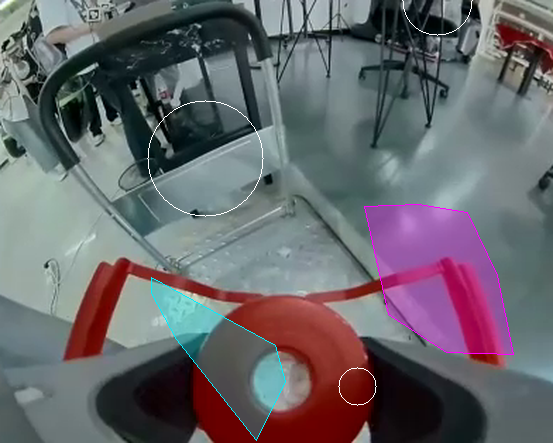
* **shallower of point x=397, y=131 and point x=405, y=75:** Point x=397, y=131.
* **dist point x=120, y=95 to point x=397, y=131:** 1.15 metres.
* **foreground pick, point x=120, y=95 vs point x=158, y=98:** Point x=120, y=95.
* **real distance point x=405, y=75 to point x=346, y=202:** 1.16 metres.
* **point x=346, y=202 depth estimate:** 0.67 metres.
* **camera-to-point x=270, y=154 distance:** 0.59 metres.
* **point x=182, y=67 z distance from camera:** 1.24 metres.
